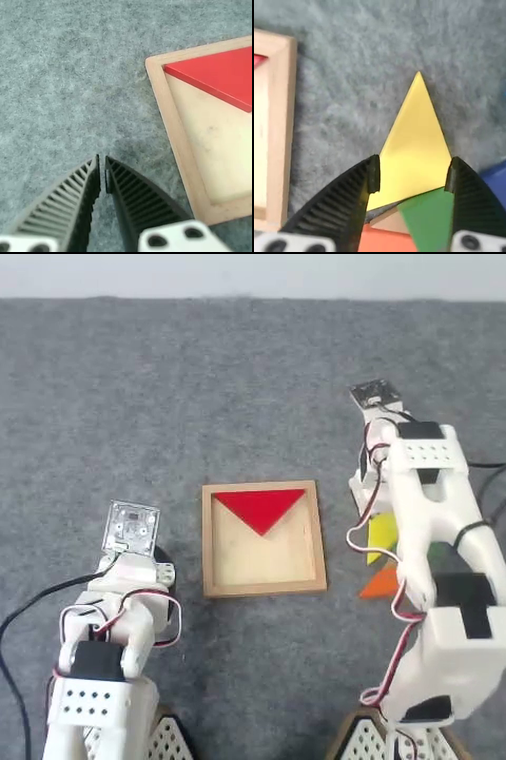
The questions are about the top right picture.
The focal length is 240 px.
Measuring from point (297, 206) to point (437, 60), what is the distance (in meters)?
0.13

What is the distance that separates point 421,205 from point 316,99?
0.09 metres

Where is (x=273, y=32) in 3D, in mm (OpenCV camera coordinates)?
(-52, -46, 120)

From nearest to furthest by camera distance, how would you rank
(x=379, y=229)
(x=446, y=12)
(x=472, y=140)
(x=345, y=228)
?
(x=345, y=228), (x=446, y=12), (x=472, y=140), (x=379, y=229)

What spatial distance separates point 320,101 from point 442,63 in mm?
68

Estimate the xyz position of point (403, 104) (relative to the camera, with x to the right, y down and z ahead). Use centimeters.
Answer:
(1.3, -1.1, 12.8)

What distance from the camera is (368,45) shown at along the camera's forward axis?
120 mm

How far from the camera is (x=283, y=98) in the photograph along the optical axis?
4.85 inches

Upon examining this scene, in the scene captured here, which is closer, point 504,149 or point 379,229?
point 504,149

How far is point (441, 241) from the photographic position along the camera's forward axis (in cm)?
15.4

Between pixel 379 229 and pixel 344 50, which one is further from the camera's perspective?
pixel 379 229

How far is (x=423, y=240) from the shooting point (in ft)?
0.50

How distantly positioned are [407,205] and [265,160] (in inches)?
3.53

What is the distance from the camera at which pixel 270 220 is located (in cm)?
15.5

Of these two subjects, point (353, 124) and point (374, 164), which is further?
point (353, 124)

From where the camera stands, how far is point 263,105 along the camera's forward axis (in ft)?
0.44

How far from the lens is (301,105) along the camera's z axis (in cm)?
13.4

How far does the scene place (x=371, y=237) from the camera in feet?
0.52

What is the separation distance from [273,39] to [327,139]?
0.194 ft

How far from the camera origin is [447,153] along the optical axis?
137 millimetres

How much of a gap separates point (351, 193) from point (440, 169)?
65 millimetres

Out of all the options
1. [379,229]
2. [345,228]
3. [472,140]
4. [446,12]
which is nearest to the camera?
[345,228]

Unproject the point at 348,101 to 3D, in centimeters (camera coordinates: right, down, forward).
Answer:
(-1.7, -1.4, 13.2)
